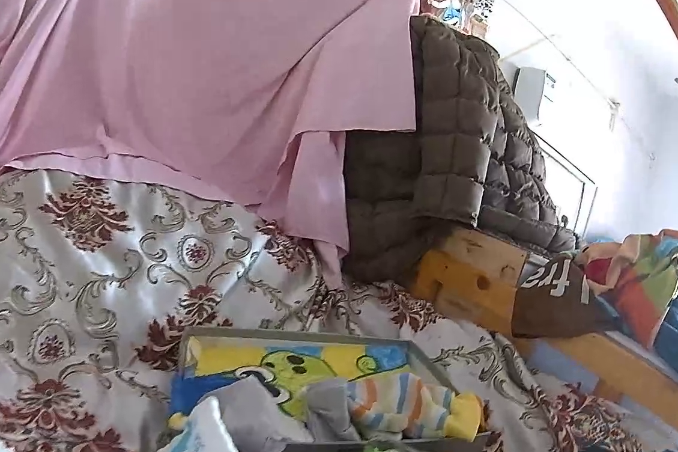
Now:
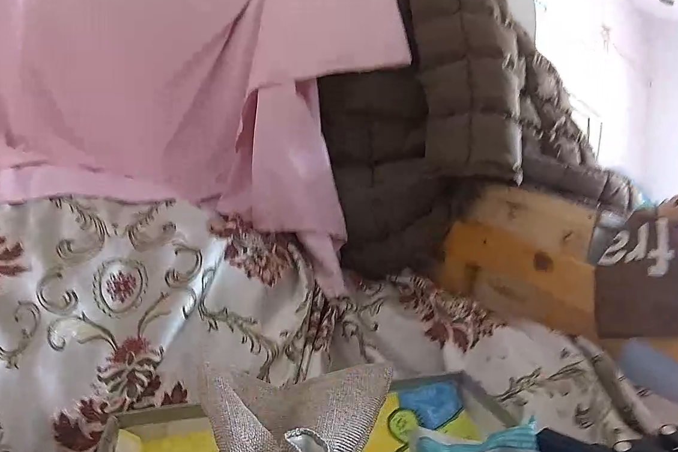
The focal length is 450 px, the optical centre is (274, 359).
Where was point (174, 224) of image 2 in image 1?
[233, 219]
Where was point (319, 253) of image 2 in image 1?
[327, 258]
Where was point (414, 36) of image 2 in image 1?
[420, 111]
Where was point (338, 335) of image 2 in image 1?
[332, 314]
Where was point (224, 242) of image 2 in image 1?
[265, 237]
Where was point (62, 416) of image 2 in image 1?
[155, 322]
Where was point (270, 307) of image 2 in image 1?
[290, 285]
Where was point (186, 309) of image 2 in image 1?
[239, 274]
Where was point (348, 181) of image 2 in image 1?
[355, 211]
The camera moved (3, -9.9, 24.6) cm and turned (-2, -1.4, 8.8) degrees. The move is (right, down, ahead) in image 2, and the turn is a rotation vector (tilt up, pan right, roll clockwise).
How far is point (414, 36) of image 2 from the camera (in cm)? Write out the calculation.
Same point in image 1: (420, 111)
Lens distortion: too large to triangulate
Estimated depth ≈ 53.8 cm
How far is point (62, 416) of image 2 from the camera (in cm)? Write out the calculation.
Same point in image 1: (155, 322)
Lens distortion: too large to triangulate
Estimated depth ≈ 36.7 cm
